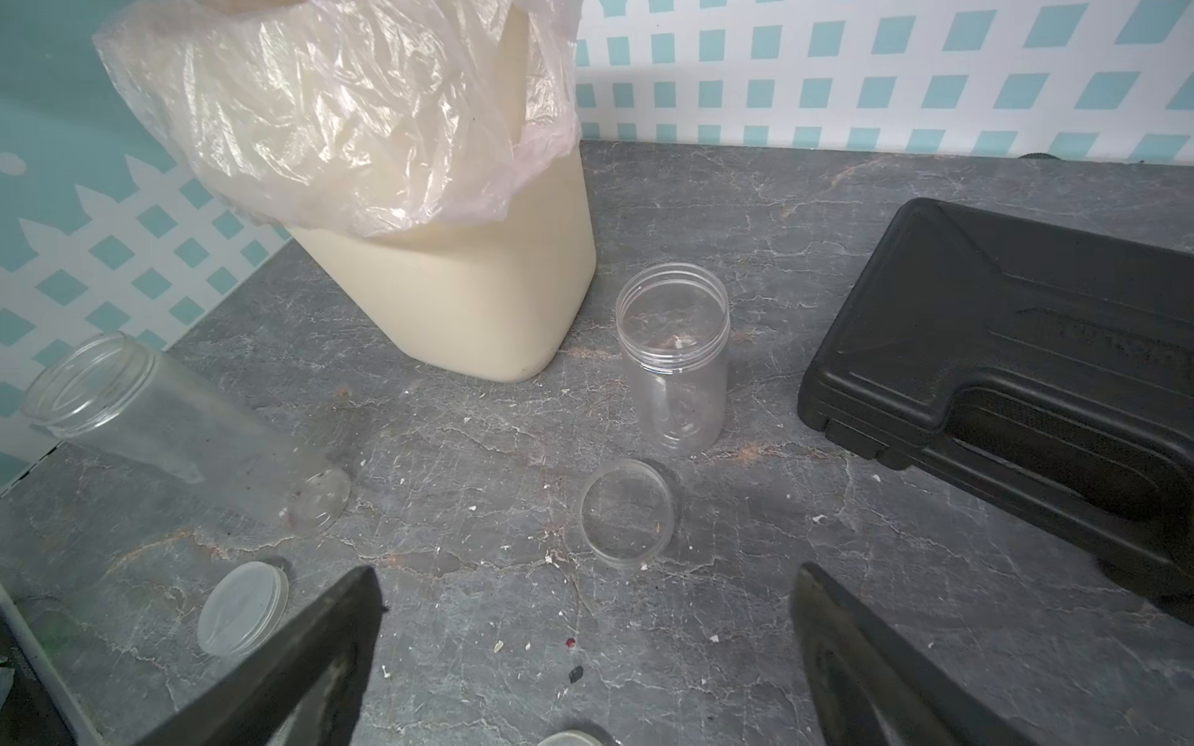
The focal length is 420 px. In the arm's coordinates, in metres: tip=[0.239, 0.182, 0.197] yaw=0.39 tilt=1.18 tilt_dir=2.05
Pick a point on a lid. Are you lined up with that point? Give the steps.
Lid: at (246, 602)
Spot straight below the gripper: (658, 685)
Error right in the image ≈ -0.289 m
Error up in the image ≈ 0.046 m
Image right, in the arm's axes = (cos(yaw), sin(yaw)) = (cos(0.39), sin(0.39)) = (0.925, 0.380)
Image up, in the arm's axes = (-sin(yaw), cos(yaw)) = (-0.380, 0.925)
Move = error right * image right + error up * image up = -0.289 * (0.925, 0.380) + 0.046 * (-0.380, 0.925) = (-0.285, -0.067) m
Target = tip + move = (0.239, 0.182) + (-0.285, -0.067) = (-0.046, 0.115) m
Length of the move = sqrt((-0.285)^2 + (-0.067)^2) = 0.293 m
Lined up (within 0.02 m)? 0.293 >= 0.02, so no
